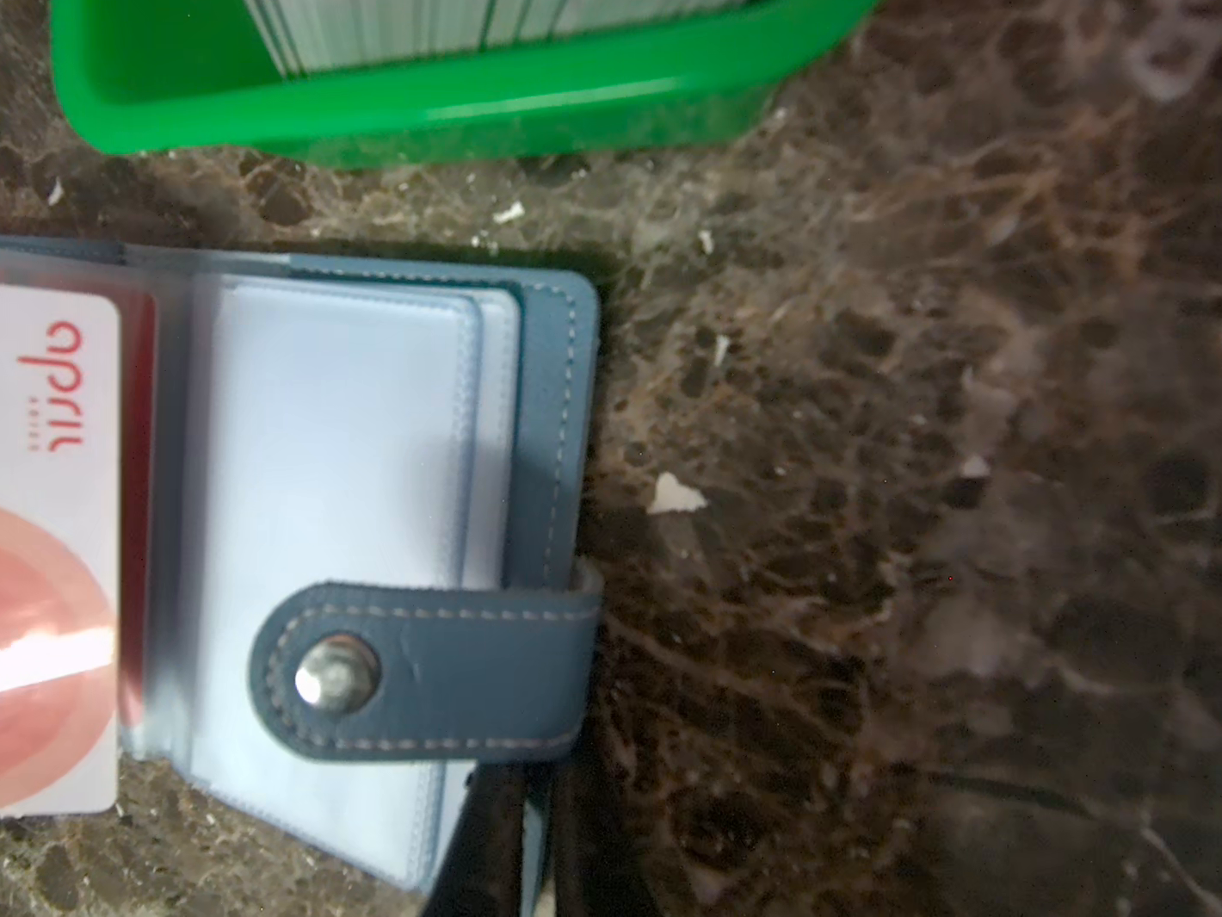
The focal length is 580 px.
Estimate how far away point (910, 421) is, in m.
0.08
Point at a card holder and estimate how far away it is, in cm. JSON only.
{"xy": [372, 387], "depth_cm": 9.2}
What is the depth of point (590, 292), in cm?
8.7
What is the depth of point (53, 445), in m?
0.10
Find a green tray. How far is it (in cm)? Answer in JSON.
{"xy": [165, 75], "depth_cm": 7.8}
